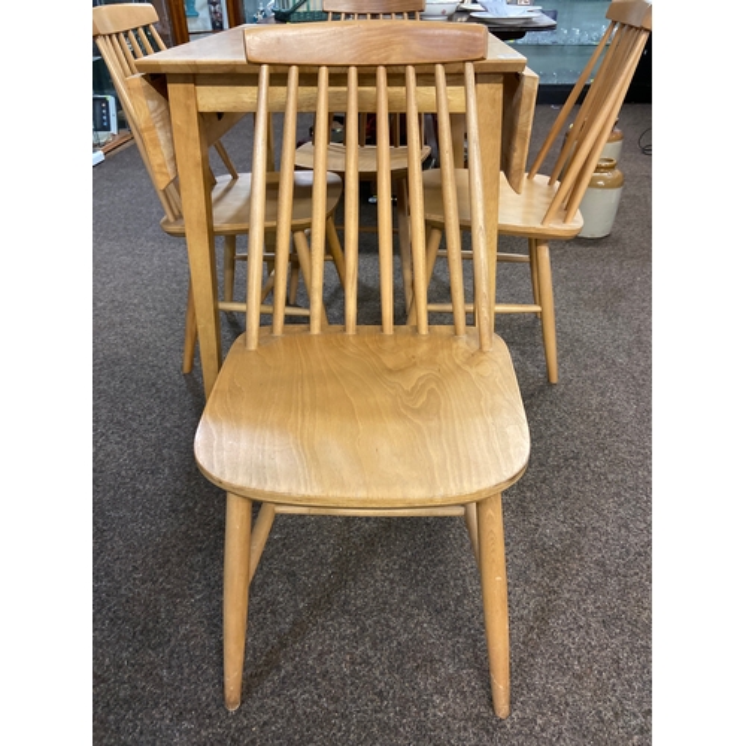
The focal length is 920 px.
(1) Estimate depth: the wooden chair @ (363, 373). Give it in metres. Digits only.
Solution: 1.3
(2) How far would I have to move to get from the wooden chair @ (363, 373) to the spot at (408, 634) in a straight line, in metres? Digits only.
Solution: 0.4
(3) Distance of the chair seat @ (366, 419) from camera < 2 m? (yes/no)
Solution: Yes.
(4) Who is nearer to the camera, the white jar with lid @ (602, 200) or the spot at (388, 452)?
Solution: spot at (388, 452)
